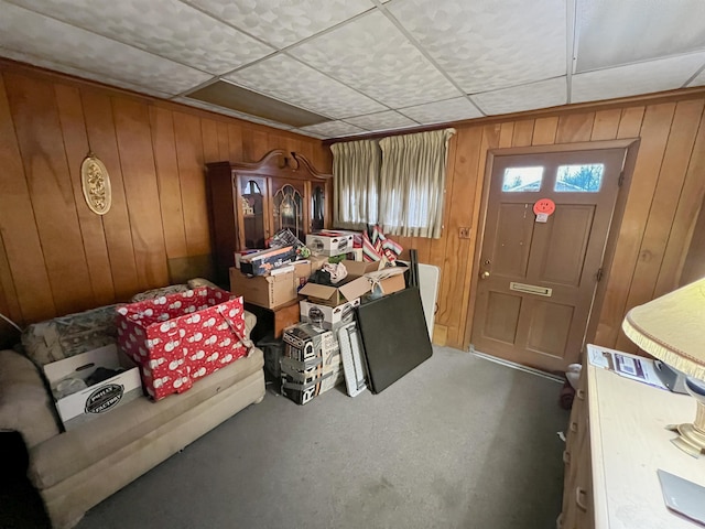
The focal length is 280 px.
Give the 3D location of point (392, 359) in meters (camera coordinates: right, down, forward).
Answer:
(0.35, 0.84, 2.51)

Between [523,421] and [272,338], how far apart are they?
197 centimetres

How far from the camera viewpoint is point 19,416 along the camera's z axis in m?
1.20

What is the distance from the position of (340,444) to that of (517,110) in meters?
2.74

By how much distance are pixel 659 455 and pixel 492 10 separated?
1680 millimetres

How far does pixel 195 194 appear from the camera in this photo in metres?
2.38

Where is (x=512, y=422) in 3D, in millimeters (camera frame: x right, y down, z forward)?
(1141, 1125, 2025)

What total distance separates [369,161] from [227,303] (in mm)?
2138

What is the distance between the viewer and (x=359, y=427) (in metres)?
1.96

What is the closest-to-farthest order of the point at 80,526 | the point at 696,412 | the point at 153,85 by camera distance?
the point at 696,412
the point at 80,526
the point at 153,85

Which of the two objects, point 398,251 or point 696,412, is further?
point 398,251

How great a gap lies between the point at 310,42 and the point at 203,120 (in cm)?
145

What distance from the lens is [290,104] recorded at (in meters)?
2.17

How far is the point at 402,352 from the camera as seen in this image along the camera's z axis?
8.57ft

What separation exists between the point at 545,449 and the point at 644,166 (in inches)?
79.4

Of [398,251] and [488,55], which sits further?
[398,251]

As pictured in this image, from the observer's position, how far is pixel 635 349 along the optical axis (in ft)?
7.20

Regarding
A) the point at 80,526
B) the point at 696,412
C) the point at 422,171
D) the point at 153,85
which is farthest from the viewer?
the point at 422,171

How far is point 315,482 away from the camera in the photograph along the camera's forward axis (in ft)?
5.14

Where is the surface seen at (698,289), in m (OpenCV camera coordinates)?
(1.04, 0.07, 0.85)

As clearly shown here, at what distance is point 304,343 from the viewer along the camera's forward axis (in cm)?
205

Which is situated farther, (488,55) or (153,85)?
(153,85)

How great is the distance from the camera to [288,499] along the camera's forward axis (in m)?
1.47
